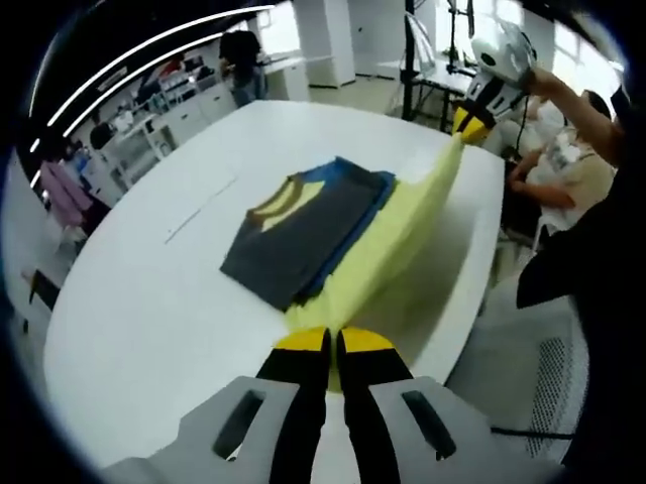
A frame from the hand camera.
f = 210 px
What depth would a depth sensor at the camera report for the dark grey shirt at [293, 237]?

About 34.6 cm

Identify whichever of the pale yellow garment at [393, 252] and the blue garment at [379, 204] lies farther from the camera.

The blue garment

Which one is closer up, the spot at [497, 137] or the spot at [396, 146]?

The spot at [396, 146]

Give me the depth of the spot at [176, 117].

About 150.8 cm

